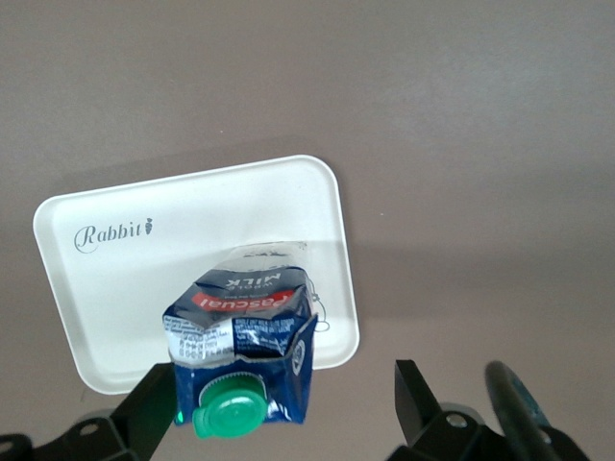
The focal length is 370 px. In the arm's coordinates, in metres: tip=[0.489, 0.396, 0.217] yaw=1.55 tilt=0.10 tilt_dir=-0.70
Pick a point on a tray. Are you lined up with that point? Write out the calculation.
Tray: at (122, 249)
Where the gripper would land: (290, 341)
Offset right in the image: about -0.189 m
Offset up in the image: about 0.004 m
Image right, in the arm's axes = (cos(yaw), sin(yaw)) = (cos(1.55), sin(1.55)) = (0.021, 1.000)
Image up, in the arm's axes = (-sin(yaw), cos(yaw)) = (-1.000, 0.021)
Move = offset right * image right + offset up * image up = -0.189 * (0.021, 1.000) + 0.004 * (-1.000, 0.021) = (-0.008, -0.189) m
Target = tip + move = (0.489, 0.396) + (-0.008, -0.189) = (0.481, 0.207) m
Length of the move = sqrt((-0.008)^2 + (-0.189)^2) = 0.189 m
Lined up (within 0.02 m)? 0.189 >= 0.02, so no
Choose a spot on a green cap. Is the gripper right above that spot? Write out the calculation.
Green cap: at (232, 410)
Where the gripper would land: (290, 341)
Offset right in the image: about -0.025 m
Offset up in the image: about -0.022 m
Image right, in the arm's axes = (cos(yaw), sin(yaw)) = (cos(1.55), sin(1.55)) = (0.021, 1.000)
Image up, in the arm's axes = (-sin(yaw), cos(yaw)) = (-1.000, 0.021)
Move = offset right * image right + offset up * image up = -0.025 * (0.021, 1.000) + (-0.022) * (-1.000, 0.021) = (0.021, -0.025) m
Target = tip + move = (0.489, 0.396) + (0.021, -0.025) = (0.510, 0.371) m
Length of the move = sqrt(0.021^2 + (-0.025)^2) = 0.033 m
Lined up (within 0.02 m)? 0.033 >= 0.02, so no
